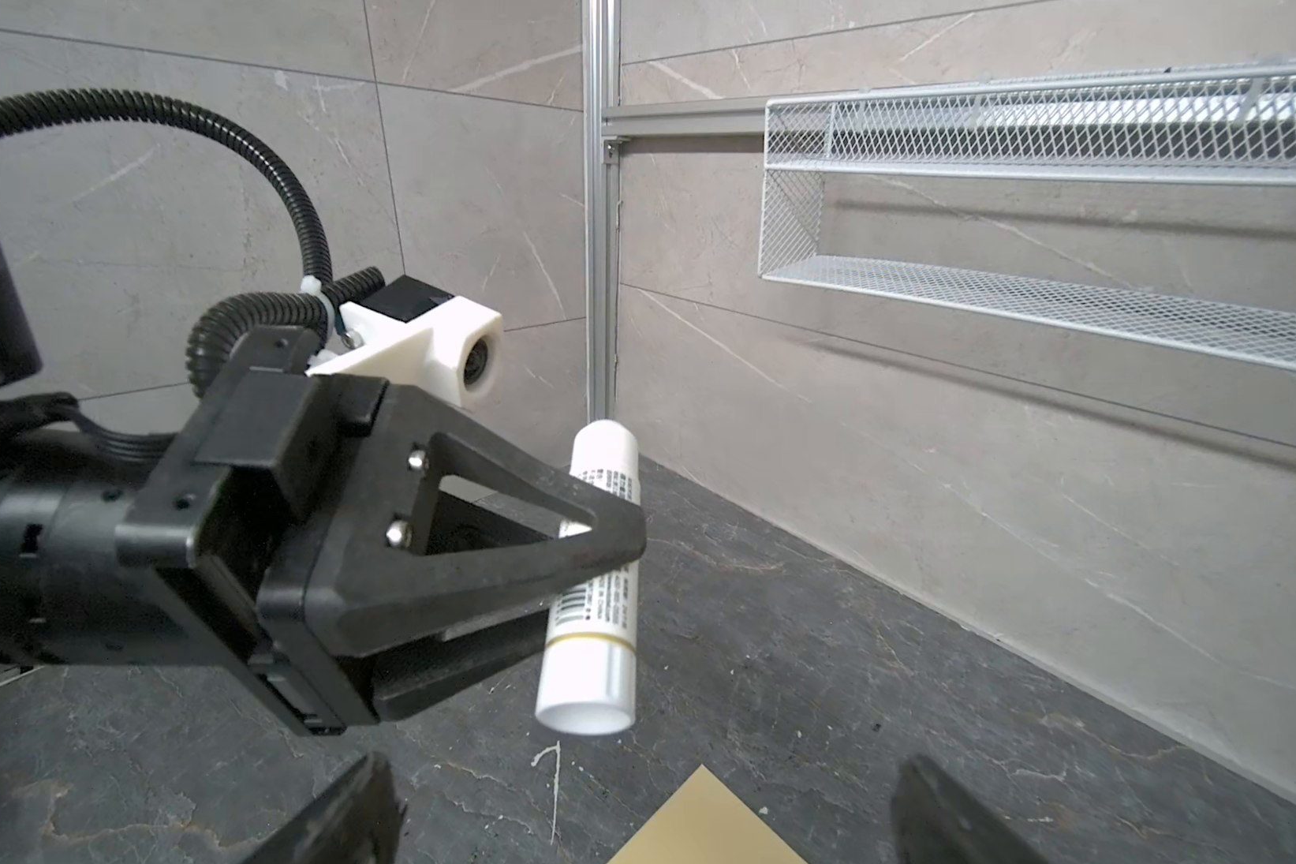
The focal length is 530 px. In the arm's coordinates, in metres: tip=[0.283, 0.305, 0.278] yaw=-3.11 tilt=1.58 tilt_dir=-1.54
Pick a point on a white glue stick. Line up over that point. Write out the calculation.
White glue stick: pixel (584, 698)
Going straight down, the gripper lands: below the image
Gap right in the image: about -0.013 m
Gap up in the image: about 0.029 m
Image right, in the arm's axes = (cos(yaw), sin(yaw)) = (cos(-3.11), sin(-3.11)) = (-1.000, -0.032)
Image up, in the arm's axes = (-sin(yaw), cos(yaw)) = (0.032, -1.000)
Move = gap right * image right + gap up * image up = -0.013 * (-1.000, -0.032) + 0.029 * (0.032, -1.000) = (0.014, -0.029) m
Goal = tip + move = (0.283, 0.305) + (0.014, -0.029) = (0.297, 0.276) m
Distance to move = sqrt(0.014^2 + (-0.029)^2) = 0.032 m
Lined up to begin with (within 0.02 m)? 0.032 >= 0.02, so no
